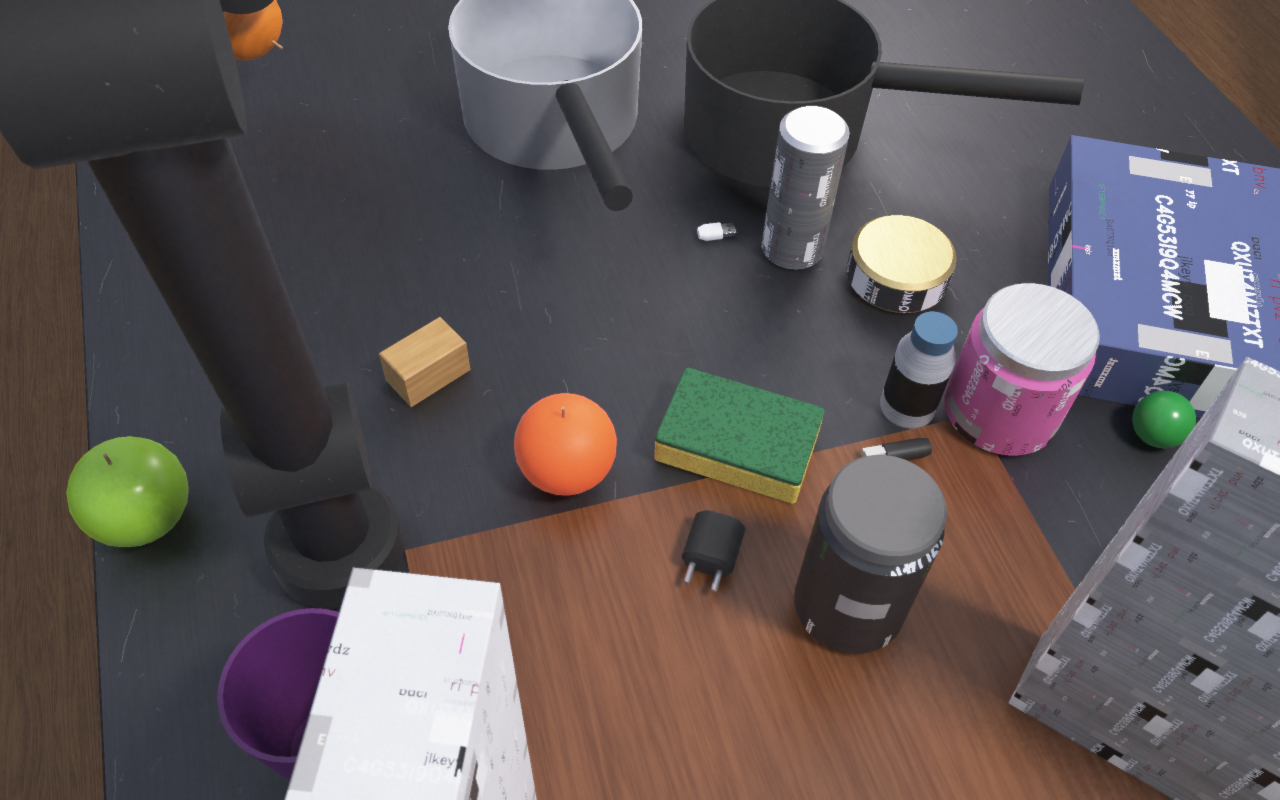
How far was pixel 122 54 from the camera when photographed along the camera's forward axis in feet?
1.19

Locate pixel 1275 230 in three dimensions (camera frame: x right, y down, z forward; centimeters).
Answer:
(50.9, -13.6, 89.1)

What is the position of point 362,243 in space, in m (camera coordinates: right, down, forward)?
(-0.236, -0.133, 0.944)

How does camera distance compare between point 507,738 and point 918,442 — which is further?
point 918,442

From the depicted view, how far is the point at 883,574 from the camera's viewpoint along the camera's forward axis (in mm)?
636

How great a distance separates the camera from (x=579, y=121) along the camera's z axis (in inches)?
34.80

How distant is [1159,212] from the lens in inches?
35.43

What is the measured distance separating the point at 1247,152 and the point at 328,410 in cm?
88.3

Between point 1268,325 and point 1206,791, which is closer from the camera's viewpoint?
point 1206,791

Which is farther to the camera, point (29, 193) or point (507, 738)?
point (29, 193)

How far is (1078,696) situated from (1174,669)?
0.08m

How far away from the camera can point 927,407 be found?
821mm

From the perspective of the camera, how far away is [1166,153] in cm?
94.3

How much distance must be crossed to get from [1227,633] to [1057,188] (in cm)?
52.1

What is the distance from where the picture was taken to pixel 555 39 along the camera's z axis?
42.64 inches

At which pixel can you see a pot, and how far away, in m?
(540, 108), 0.947 m

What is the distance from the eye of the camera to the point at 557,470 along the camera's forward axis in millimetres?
754

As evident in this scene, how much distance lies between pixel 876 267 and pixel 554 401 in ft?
0.98

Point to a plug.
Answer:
(712, 545)
